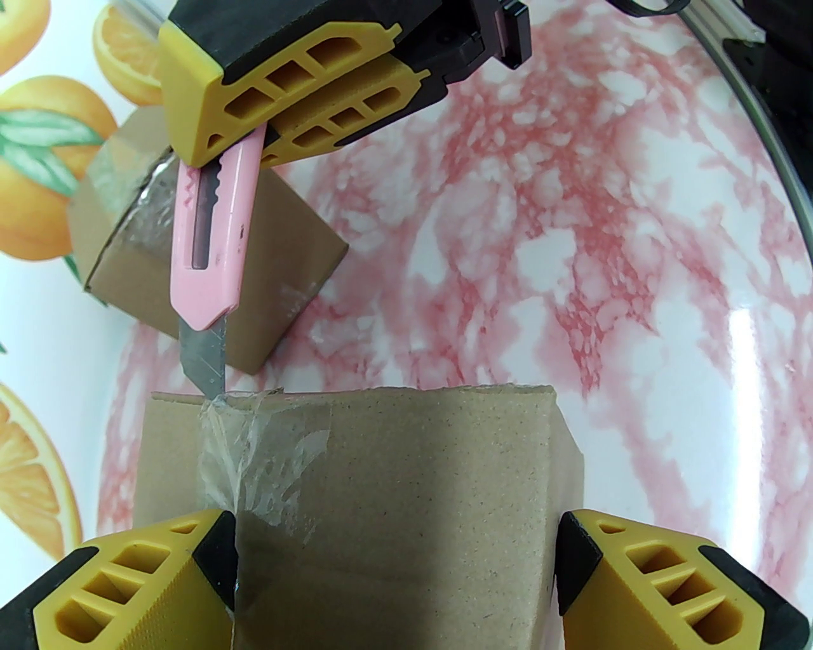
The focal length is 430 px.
Q: In this view, is the pink knife at x=213, y=240 located to the right of the fingertips? (Y/N)
A: N
Q: Do your fingertips sit right of the blade at x=205, y=362? (Y/N)
A: Y
Q: The blade at x=205, y=362 doesn't move. Which direction in the frame, up or down, does the pink knife at x=213, y=240 have to travel to reach it?
A: down
